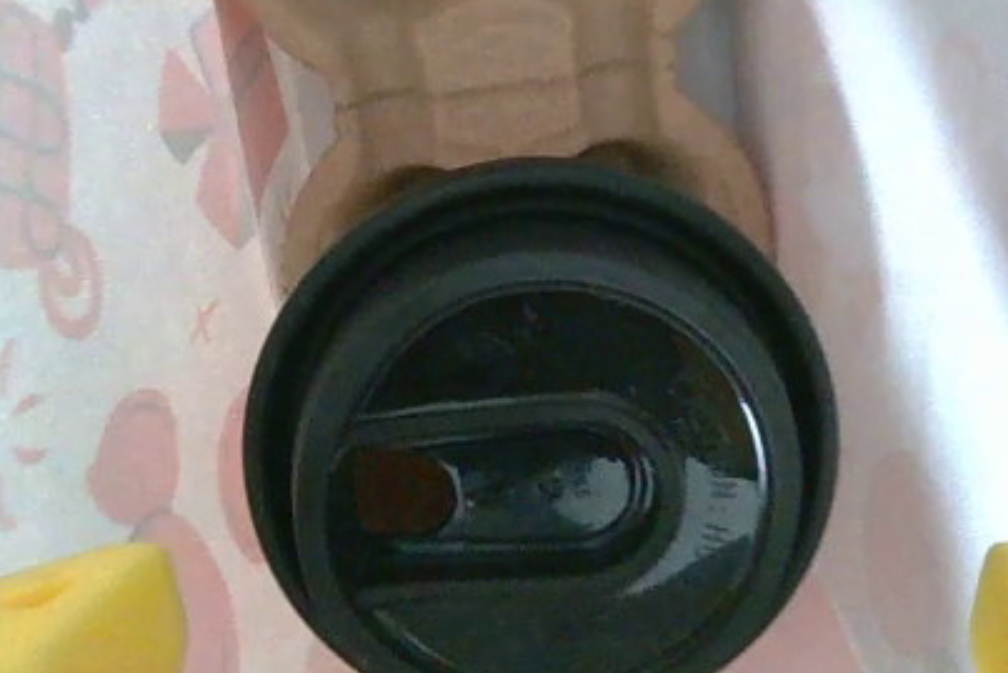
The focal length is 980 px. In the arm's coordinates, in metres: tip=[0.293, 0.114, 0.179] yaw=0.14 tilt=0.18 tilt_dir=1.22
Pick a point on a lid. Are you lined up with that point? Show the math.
Lid: pixel (544, 411)
Going straight down, the gripper lands at: (548, 395)
Offset right in the image: about -0.001 m
Offset up in the image: about -0.003 m
Image right, in the arm's axes = (cos(yaw), sin(yaw)) = (cos(0.14), sin(0.14)) = (0.990, 0.140)
Image up, in the arm's axes = (-sin(yaw), cos(yaw)) = (-0.140, 0.990)
Move = offset right * image right + offset up * image up = -0.001 * (0.990, 0.140) + (-0.003) * (-0.140, 0.990) = (-0.001, -0.003) m
Target = tip + move = (0.293, 0.114) + (-0.001, -0.003) = (0.292, 0.111) m
Distance to move = sqrt((-0.001)^2 + (-0.003)^2) = 0.003 m
Lined up (within 0.02 m)? 0.003 < 0.02, so yes
